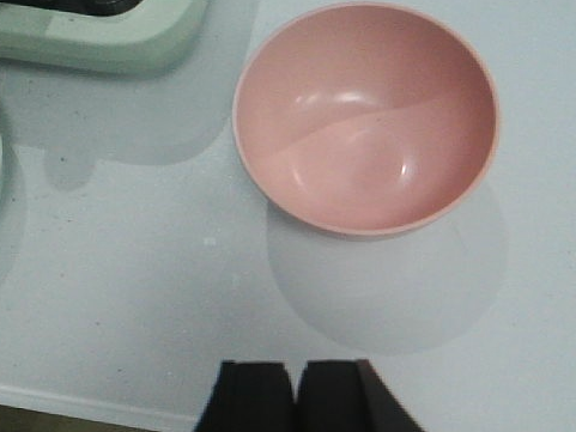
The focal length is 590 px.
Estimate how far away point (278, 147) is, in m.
0.348
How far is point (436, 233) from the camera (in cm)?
33.9
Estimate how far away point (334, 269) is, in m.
0.334
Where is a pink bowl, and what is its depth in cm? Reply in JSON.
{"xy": [367, 116], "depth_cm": 35.1}
